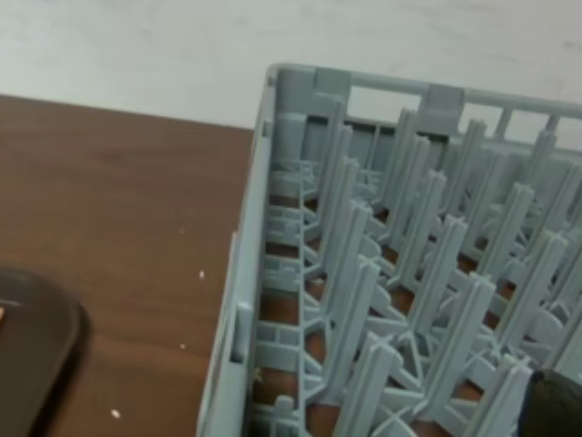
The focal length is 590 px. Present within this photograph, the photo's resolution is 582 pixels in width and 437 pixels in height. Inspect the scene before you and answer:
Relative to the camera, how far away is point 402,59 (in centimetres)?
57.9

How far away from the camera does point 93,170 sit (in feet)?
1.608

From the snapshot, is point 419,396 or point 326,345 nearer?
point 419,396

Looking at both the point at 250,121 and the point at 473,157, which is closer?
the point at 473,157

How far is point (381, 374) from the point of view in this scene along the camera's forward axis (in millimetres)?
241

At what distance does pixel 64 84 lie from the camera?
0.585 m

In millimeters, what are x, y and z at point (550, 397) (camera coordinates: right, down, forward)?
(38, 27, 93)

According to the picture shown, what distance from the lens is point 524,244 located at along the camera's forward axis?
0.485m

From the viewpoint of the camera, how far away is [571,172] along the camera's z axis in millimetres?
500

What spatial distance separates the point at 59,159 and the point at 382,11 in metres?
0.324

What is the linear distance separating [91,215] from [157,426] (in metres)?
0.197

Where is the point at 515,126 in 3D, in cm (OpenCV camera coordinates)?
(20.3, -8.5, 56.6)

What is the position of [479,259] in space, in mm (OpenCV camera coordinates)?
(139, 30, 462)

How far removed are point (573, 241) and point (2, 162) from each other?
0.467 meters

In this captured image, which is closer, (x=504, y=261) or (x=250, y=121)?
(x=504, y=261)

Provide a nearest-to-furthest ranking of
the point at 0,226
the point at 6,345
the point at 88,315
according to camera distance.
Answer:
1. the point at 6,345
2. the point at 88,315
3. the point at 0,226

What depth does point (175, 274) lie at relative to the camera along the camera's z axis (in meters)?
0.391

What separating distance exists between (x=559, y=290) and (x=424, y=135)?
0.165 m

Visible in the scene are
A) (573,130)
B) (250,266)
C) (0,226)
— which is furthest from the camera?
(573,130)

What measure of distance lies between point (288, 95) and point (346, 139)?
0.199 ft

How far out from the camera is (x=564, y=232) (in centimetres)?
50.4

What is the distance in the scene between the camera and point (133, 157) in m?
0.521

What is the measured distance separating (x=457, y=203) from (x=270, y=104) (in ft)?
0.631
